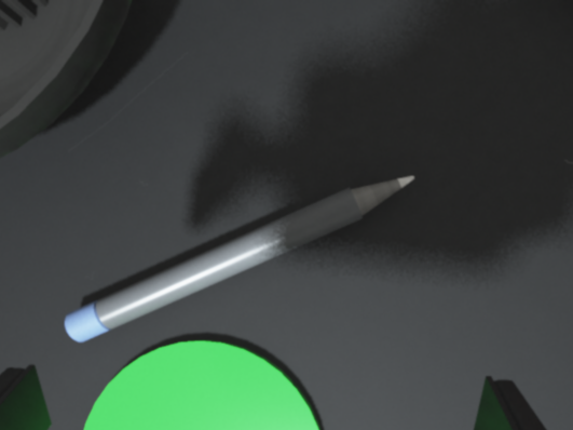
Tool tip up/down in camera frame to point (477, 44)	Up.
planar fingertip move to point (495, 182)	Right 75 mm; up 23 mm.
gripper tip distance to the marker	72 mm.
